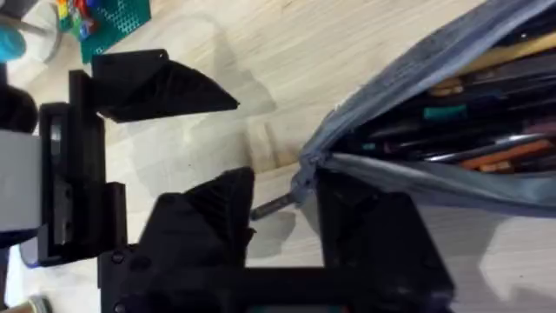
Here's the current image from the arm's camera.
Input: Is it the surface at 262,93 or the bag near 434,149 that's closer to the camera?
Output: bag near 434,149
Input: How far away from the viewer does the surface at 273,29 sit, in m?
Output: 0.304
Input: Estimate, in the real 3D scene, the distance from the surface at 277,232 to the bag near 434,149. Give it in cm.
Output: 16.3
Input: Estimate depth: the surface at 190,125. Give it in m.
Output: 0.360
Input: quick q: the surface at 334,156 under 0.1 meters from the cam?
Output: No
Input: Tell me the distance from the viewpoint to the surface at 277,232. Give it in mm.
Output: 295
